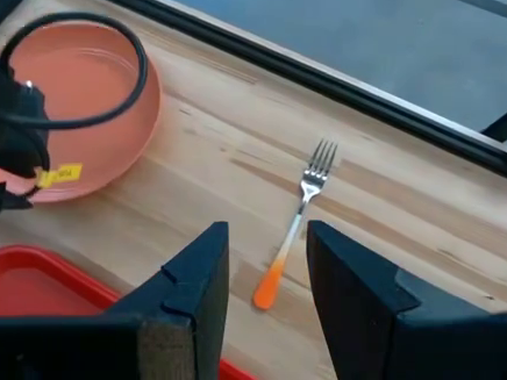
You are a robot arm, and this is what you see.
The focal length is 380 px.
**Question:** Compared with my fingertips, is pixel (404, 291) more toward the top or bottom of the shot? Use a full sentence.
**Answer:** Pixel (404, 291) is closer to the bottom edge than the fingertips.

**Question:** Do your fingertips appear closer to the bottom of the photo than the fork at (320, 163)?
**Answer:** Yes.

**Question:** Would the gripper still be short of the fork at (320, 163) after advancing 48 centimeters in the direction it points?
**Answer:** no

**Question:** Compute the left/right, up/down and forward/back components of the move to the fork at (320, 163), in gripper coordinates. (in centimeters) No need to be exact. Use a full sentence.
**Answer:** It's 9 centimeters to the right, 10 centimeters down and 34 centimeters forward.

